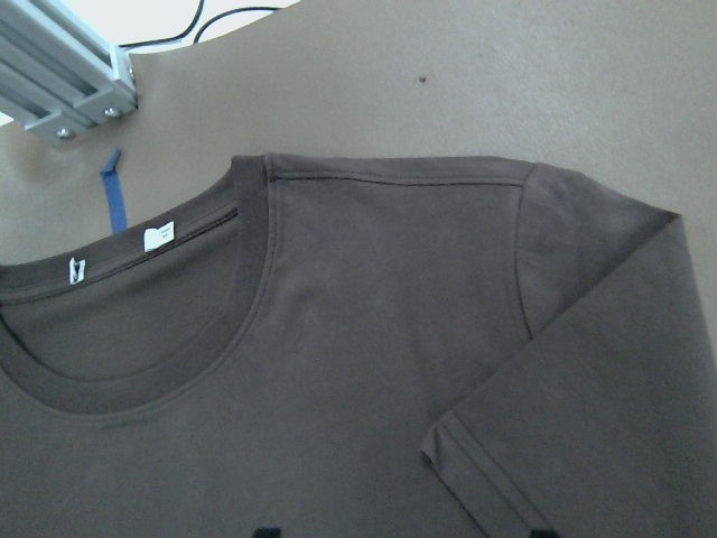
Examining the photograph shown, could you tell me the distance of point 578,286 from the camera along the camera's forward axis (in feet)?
0.805

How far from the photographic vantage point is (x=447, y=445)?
25.3 cm

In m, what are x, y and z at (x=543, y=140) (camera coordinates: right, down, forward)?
(0.092, -0.064, 0.260)

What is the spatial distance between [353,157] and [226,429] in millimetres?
170

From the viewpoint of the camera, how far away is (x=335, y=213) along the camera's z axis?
291 millimetres

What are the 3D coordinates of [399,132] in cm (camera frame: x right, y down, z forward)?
(2.2, -7.4, 28.6)

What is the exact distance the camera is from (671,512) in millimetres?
218

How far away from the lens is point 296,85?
0.311 metres

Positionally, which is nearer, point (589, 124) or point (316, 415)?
point (589, 124)

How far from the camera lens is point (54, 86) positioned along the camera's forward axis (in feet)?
1.084

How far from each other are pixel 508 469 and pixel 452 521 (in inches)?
1.48

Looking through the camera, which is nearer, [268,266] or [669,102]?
[669,102]

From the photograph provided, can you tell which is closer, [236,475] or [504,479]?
[504,479]

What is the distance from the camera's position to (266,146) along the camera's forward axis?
1.022 feet

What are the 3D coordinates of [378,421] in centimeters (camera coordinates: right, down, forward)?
(0.9, 7.9, 26.6)

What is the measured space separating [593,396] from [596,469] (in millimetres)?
31

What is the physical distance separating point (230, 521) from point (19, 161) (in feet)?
0.970

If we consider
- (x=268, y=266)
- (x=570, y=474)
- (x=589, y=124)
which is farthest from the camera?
(x=268, y=266)

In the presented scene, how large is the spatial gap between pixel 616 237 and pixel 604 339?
0.158 ft

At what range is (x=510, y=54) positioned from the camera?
272 mm

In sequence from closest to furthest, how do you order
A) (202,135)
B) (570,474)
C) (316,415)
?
(570,474), (316,415), (202,135)

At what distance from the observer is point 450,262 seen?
0.873ft

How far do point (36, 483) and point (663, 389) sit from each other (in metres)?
0.366
